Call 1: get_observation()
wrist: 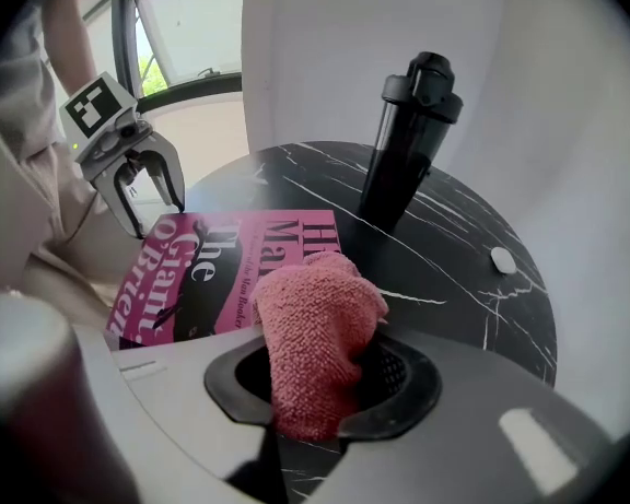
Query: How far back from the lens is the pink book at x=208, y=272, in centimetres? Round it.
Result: 14 cm
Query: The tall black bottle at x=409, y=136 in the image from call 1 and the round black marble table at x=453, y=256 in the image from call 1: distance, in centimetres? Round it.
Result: 19 cm
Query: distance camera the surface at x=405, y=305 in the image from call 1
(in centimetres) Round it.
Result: 16 cm
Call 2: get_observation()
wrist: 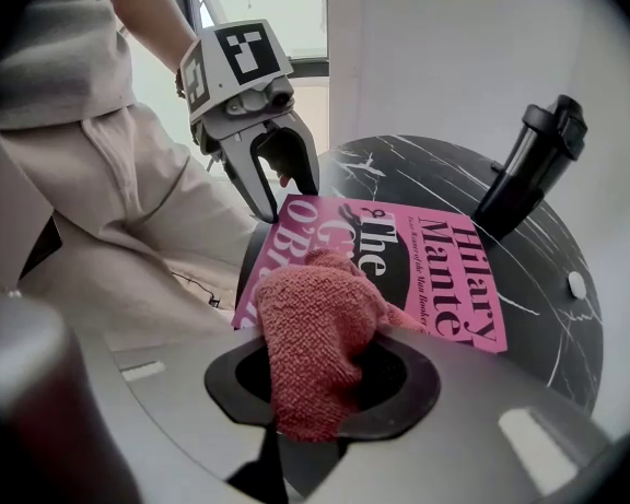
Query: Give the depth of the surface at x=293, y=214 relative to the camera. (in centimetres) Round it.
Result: 18 cm
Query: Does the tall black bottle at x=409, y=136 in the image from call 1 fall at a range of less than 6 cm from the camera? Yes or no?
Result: no
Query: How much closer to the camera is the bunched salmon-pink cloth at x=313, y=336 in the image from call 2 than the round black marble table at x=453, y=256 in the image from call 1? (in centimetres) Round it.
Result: 15 cm
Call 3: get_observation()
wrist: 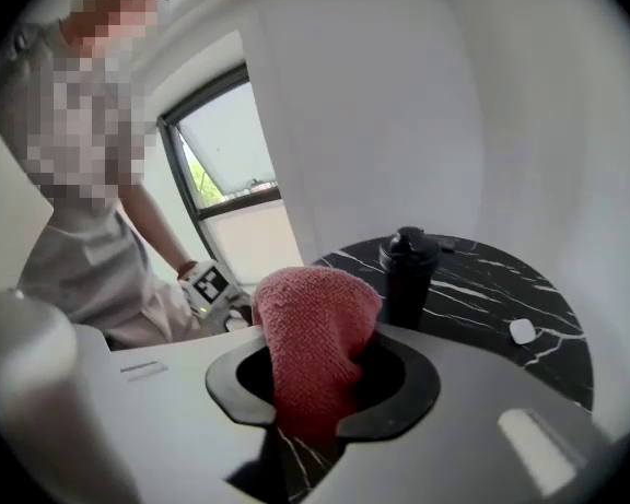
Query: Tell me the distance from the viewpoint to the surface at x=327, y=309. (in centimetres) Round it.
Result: 7 cm
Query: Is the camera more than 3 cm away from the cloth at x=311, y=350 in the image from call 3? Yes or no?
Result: yes
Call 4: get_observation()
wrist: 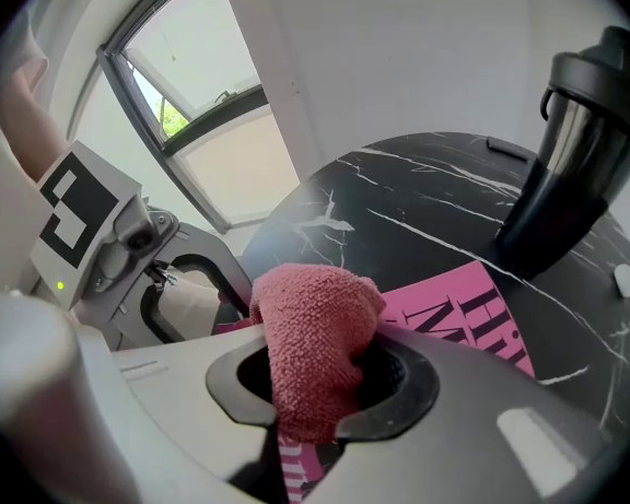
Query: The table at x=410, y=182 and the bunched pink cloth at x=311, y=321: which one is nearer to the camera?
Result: the bunched pink cloth
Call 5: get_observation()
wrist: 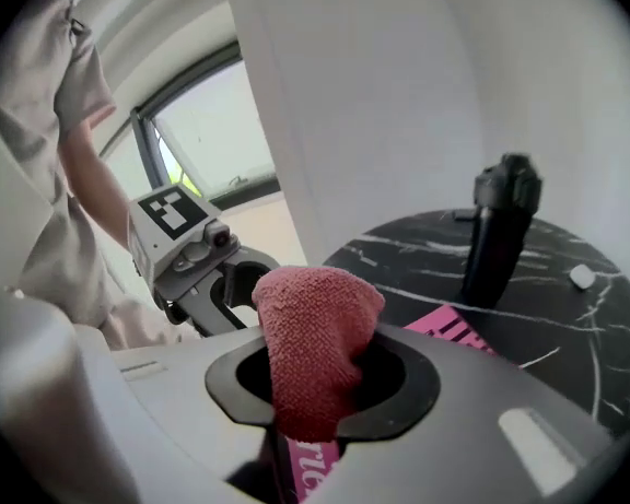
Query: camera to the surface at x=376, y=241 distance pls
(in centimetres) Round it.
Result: 44 cm
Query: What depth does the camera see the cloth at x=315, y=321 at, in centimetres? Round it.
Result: 7 cm
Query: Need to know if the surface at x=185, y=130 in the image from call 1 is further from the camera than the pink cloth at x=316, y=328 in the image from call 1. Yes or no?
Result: yes
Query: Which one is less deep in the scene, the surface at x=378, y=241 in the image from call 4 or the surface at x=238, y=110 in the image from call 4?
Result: the surface at x=378, y=241 in the image from call 4
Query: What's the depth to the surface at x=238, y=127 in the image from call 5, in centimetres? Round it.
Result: 87 cm
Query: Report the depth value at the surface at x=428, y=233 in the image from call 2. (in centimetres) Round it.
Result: 15 cm
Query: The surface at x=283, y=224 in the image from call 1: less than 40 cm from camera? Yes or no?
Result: yes
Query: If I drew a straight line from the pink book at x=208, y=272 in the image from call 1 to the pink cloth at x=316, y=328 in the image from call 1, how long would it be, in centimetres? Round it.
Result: 13 cm
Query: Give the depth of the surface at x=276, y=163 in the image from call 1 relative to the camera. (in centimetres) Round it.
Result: 34 cm
